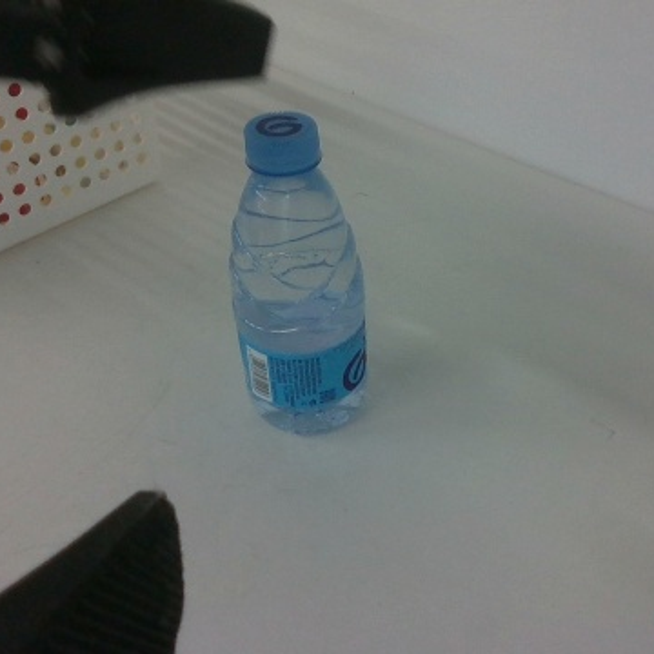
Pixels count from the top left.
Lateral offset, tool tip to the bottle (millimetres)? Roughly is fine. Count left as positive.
47
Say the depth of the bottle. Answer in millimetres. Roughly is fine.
377
